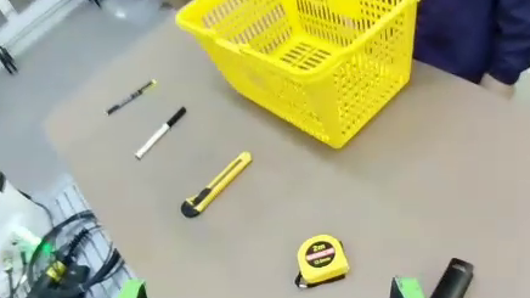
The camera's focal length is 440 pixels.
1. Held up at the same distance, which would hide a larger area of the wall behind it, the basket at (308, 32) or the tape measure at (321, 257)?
the basket
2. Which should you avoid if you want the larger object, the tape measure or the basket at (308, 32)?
the tape measure
